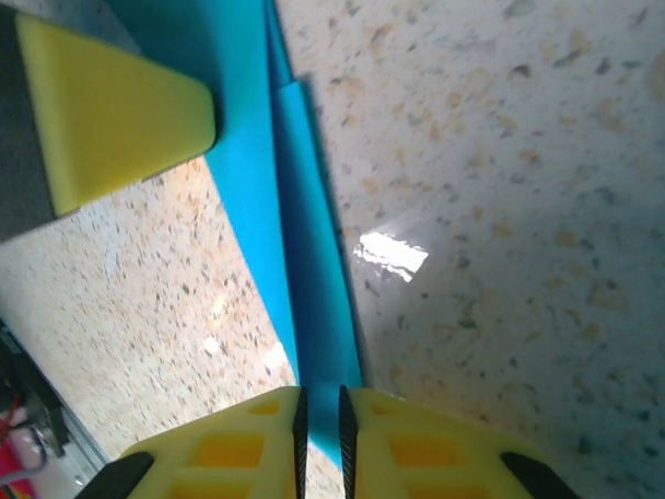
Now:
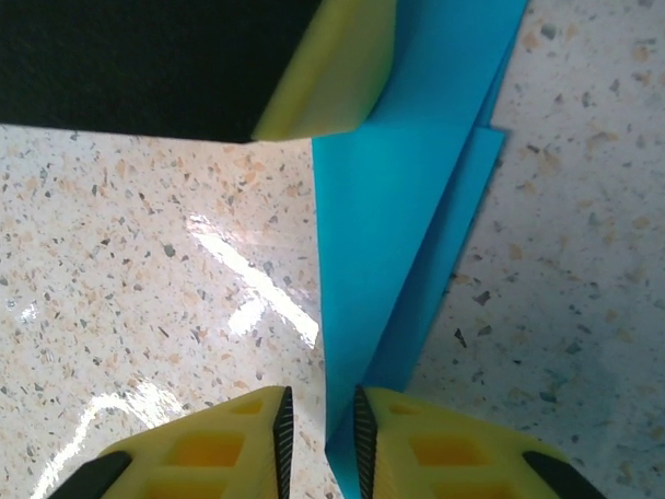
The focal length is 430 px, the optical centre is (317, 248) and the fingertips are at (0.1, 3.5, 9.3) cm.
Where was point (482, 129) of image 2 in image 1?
[286, 88]
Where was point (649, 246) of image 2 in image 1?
[474, 120]
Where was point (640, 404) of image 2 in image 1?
[556, 302]
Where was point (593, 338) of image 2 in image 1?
[475, 245]
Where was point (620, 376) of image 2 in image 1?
[520, 277]
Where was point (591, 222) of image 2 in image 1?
[412, 124]
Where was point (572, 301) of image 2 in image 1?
[437, 213]
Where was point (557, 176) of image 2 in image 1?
[365, 95]
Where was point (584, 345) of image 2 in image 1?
[471, 255]
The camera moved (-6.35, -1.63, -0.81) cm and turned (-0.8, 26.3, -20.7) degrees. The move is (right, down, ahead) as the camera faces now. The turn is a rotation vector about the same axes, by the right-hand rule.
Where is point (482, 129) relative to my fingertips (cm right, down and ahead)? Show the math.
Match in image 1: (286, 88)
Lens distortion: small
With the camera's turn undone = (286, 88) rotated by (0.8, -26.3, 20.7) degrees = (142, 23)
Shift in x = 142 - 482 = -340 px
Pixels from centre = 142 - 317 = -175 px
Depth = (focal length × move right - pixels from centre × move ahead) / shift = (430 × (-6.35) - (-175) × (-0.81)) / (-340) = (-2730.5 - 141.75) / (-340) = -2872.25 / (-340) = 8.4 cm
Right of the camera = (x - centre x) × depth / focal length = (482 - 317) × 8.4 / 430 = 3.2 cm
Down from the camera = (y - centre y) × depth / focal length = (129 - 248) × 8.4 / 430 = -2.3 cm
Offset = (right, down, depth) - fingertips = (3.2, -2.3, 8.4) - (0.1, 3.5, 9.3) = (3.1, -5.8, -0.9) cm
Is that point where the fingertips would close? no
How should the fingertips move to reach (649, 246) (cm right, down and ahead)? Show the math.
Match in image 1: (474, 120)
Lens distortion: small
With the camera's turn undone = (474, 120) rotated by (0.8, -26.3, 20.7) degrees = (307, 149)
Shift in x = 307 - 649 = -342 px
Pixels from centre = 307 - 317 = -10 px
Depth = (focal length × move right - pixels from centre × move ahead) / shift = (430 × (-6.35) - (-10) × (-0.81)) / (-342) = (-2730.5 - 8.1) / (-342) = -2738.6 / (-342) = 8.0 cm
Right of the camera = (x - centre x) × depth / focal length = (649 - 317) × 8.0 / 430 = 6.2 cm
Down from the camera = (y - centre y) × depth / focal length = (246 - 248) × 8.0 / 430 = 0.0 cm
Offset = (right, down, depth) - fingertips = (6.2, 0.0, 8.0) - (0.1, 3.5, 9.3) = (6.1, -3.5, -1.3) cm
Is that point where the fingertips would close? no
